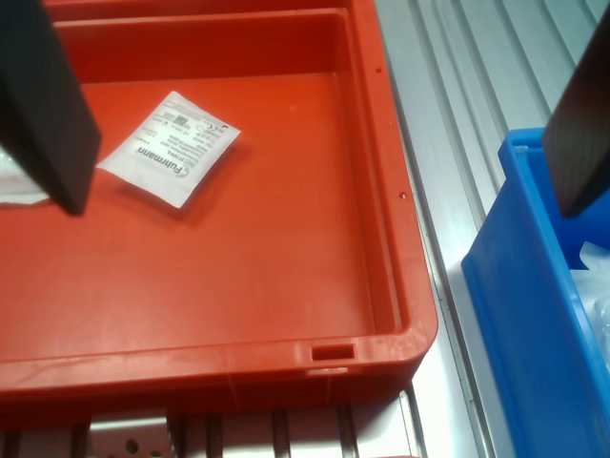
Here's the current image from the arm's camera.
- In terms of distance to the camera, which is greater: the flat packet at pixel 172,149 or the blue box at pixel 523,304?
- The flat packet.
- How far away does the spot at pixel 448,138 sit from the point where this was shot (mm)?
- About 469 mm.
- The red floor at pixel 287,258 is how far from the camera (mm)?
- About 410 mm.
